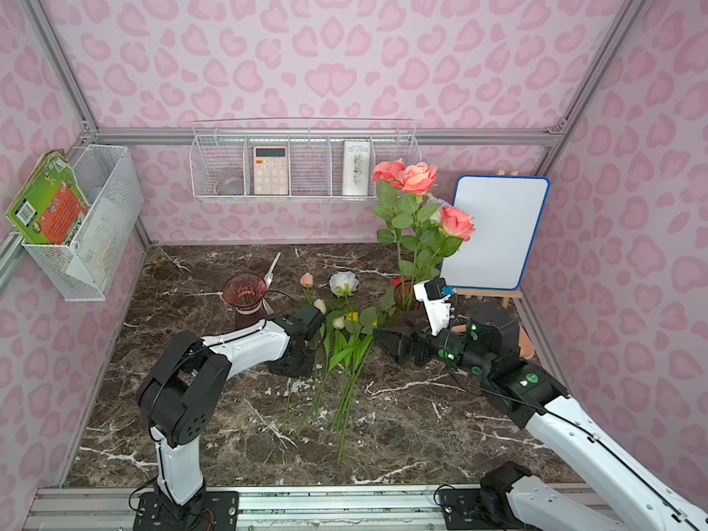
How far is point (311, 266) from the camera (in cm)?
117.2
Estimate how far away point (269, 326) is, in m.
0.669
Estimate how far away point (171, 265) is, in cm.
118.3
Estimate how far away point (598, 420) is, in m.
0.892
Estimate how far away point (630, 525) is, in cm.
43.2
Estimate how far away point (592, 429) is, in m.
0.480
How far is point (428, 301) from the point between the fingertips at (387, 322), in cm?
11.2
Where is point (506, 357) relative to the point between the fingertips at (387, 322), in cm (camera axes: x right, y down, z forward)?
13.9, 2.9, -17.0
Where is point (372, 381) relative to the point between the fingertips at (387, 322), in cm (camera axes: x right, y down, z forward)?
0.6, 17.1, 19.9
